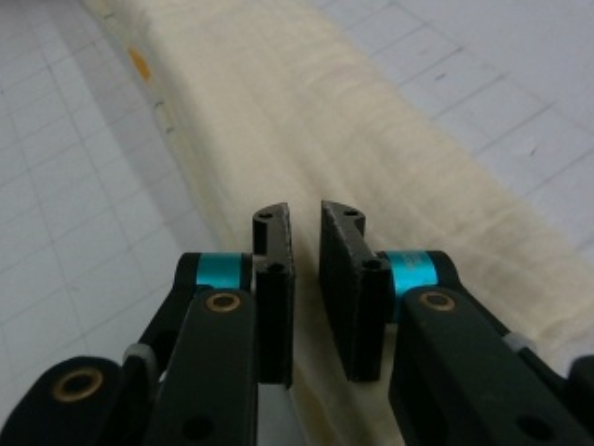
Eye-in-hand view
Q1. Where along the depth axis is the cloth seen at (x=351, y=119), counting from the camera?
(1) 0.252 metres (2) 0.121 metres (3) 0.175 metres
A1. (2) 0.121 metres

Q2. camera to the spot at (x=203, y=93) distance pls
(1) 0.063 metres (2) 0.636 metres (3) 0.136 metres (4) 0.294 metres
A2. (3) 0.136 metres

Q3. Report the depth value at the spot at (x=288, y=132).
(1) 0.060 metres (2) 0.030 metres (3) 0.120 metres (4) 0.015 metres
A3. (3) 0.120 metres

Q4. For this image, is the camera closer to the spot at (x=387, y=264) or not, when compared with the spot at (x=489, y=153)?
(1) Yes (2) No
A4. (1) Yes

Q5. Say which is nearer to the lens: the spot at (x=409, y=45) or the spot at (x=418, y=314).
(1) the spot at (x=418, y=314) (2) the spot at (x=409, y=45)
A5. (1) the spot at (x=418, y=314)

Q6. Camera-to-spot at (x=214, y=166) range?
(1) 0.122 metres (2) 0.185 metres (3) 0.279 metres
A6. (1) 0.122 metres

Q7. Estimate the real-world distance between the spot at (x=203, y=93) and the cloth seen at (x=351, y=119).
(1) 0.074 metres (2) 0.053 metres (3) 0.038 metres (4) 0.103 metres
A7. (2) 0.053 metres

